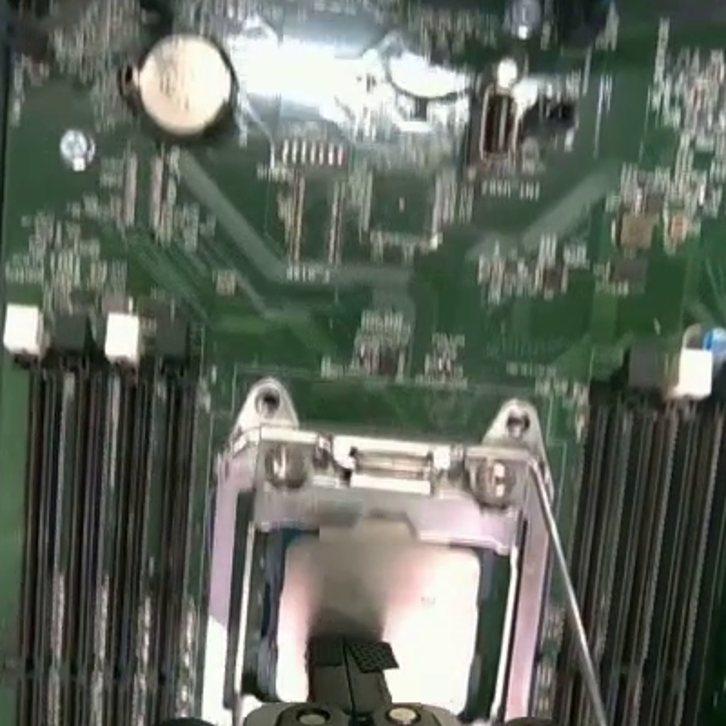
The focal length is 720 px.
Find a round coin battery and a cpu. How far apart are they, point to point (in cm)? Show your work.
Round coin battery: at (182, 84), depth ~ 15.3 cm
Cpu: at (405, 590), depth ~ 15.9 cm
Gap in the image plane ~ 12.0 cm
Depth gap = 15.9 - 15.3 = 0.6 cm
Distance = sqrt(gap in the image plane**2 + depth gap**2) = sqrt(12.0**2 + 0.6**2) = 12.0 cm
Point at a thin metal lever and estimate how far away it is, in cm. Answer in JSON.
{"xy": [569, 588], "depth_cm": 16.5}
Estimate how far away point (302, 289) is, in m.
0.16
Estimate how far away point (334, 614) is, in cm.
16.1
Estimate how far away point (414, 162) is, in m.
0.16
